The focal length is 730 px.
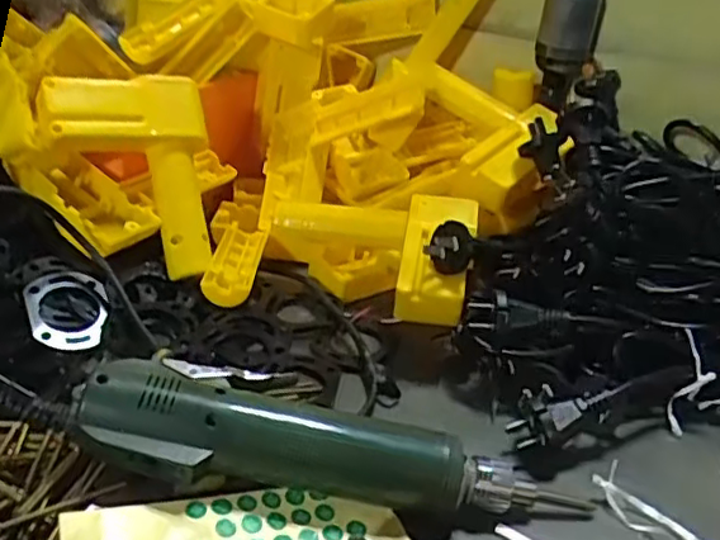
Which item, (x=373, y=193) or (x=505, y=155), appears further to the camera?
(x=373, y=193)

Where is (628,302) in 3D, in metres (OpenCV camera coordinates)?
(0.172, 0.021, 0.469)

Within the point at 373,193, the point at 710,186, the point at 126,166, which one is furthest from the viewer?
the point at 373,193

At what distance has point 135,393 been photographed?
1.117 ft

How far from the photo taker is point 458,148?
2.144ft

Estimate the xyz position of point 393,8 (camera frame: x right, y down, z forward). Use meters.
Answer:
(0.031, -0.241, 0.673)

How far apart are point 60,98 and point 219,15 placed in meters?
0.154

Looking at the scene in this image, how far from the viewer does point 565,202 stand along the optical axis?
0.465 metres

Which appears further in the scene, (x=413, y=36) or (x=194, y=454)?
(x=413, y=36)

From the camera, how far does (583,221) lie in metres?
0.471

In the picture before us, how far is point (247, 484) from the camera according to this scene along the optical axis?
350mm

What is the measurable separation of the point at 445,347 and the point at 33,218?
0.961ft

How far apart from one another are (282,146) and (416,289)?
258mm

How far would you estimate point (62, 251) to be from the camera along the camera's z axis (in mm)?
506

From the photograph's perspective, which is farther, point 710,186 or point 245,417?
point 710,186

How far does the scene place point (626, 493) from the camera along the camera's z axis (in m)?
0.376

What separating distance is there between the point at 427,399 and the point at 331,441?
4.27 inches

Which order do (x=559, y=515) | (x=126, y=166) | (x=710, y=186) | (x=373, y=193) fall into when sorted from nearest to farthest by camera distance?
(x=559, y=515), (x=710, y=186), (x=126, y=166), (x=373, y=193)

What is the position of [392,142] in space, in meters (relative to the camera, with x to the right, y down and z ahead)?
(0.027, -0.105, 0.605)

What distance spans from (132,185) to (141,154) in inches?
1.01

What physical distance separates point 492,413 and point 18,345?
288 millimetres

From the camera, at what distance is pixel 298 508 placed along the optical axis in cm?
35.2

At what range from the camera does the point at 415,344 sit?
1.577 ft
